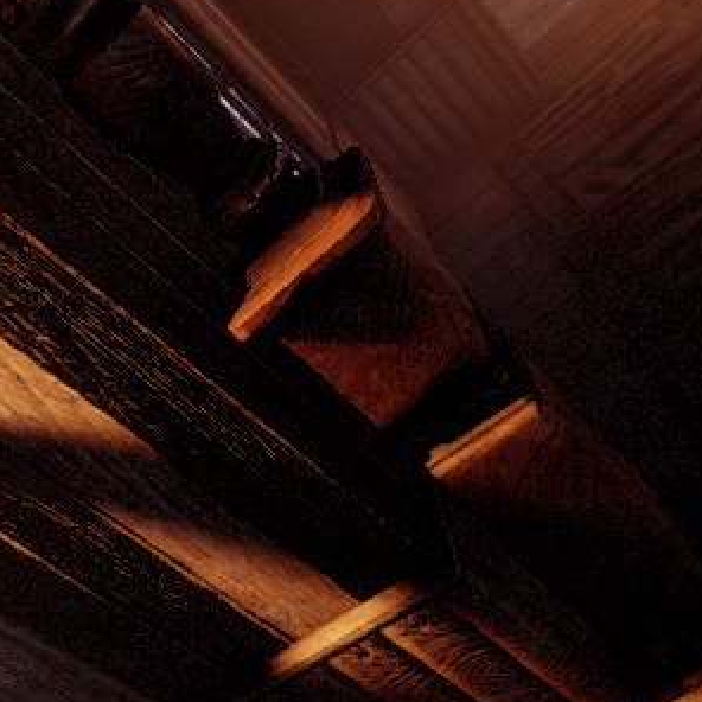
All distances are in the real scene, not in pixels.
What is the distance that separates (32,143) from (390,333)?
0.85 m

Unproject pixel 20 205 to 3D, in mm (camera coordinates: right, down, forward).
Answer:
(-619, -271, 1350)

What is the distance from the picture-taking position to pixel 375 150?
537cm

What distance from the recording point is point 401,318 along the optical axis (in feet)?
4.96

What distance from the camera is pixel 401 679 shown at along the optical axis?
203 cm

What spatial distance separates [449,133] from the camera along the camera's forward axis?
5371 millimetres

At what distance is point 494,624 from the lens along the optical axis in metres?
1.94

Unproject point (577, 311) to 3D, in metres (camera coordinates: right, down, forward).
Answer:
(0.97, -0.16, 3.54)

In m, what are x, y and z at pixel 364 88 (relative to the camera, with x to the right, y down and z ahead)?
(0.05, -1.72, 5.14)

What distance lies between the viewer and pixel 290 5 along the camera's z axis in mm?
4859

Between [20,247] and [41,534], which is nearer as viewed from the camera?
[20,247]

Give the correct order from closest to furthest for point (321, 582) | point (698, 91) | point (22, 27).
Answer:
point (22, 27)
point (321, 582)
point (698, 91)

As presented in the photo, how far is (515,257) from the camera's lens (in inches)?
164

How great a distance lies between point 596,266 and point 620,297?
0.29m

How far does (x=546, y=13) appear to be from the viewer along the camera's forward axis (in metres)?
8.73

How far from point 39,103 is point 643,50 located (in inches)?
153

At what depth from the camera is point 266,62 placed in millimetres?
4695

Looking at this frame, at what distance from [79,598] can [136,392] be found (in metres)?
0.67

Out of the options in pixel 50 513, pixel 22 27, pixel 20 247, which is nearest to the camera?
pixel 22 27

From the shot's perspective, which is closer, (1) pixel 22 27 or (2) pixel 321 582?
(1) pixel 22 27

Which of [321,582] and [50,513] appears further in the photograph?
[321,582]

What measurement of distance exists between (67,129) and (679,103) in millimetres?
3260

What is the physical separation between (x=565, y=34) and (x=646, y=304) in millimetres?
2940
